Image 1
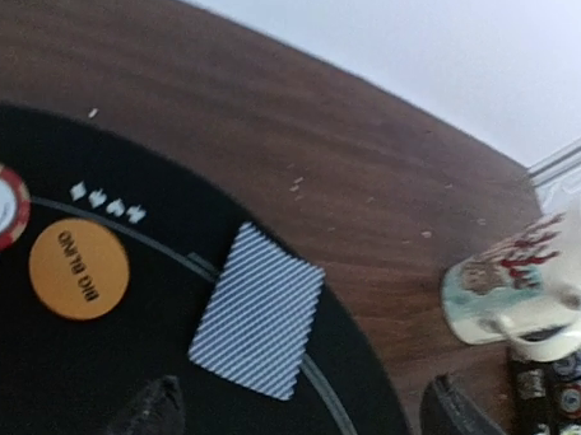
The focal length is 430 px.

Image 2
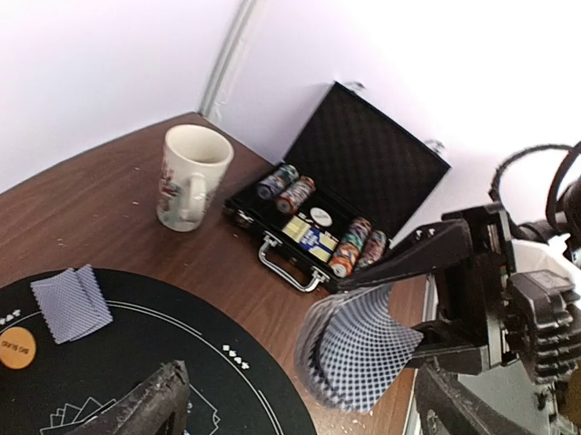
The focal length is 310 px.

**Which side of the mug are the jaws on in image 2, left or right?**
right

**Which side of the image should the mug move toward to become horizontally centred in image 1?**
left

